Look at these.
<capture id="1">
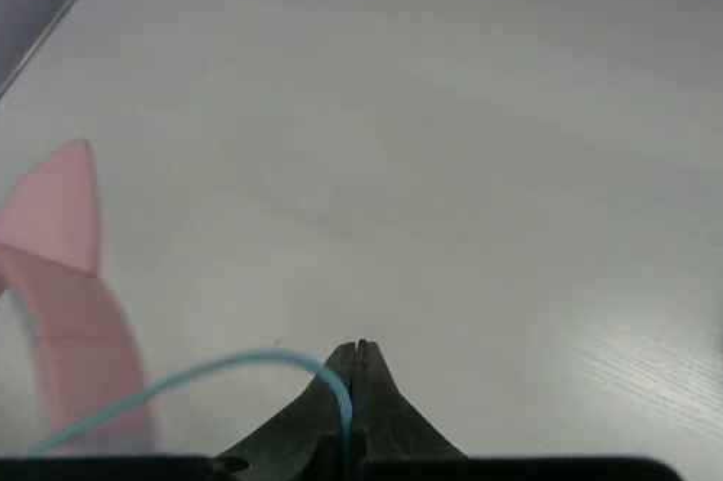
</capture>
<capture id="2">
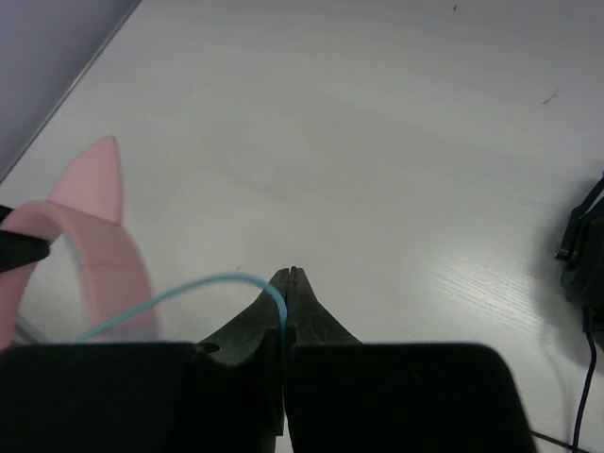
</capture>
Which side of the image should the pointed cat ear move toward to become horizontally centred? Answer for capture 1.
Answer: right
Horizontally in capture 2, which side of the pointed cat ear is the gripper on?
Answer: right
